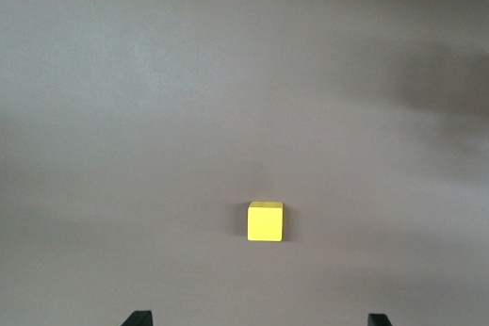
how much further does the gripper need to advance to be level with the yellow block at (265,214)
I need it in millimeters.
360 millimeters
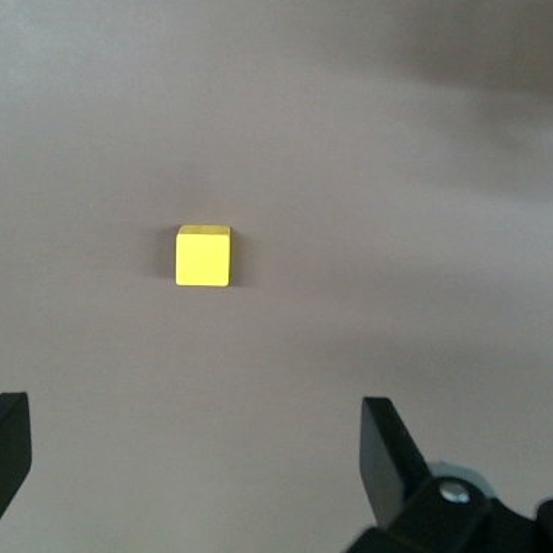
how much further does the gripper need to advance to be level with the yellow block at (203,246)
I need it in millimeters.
360 millimeters
